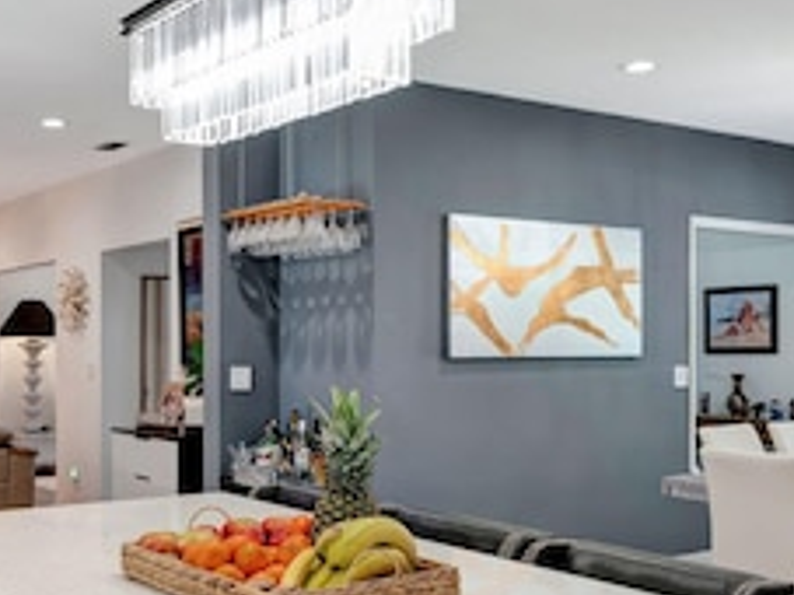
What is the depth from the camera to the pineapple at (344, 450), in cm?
218.2
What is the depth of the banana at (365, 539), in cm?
183.9
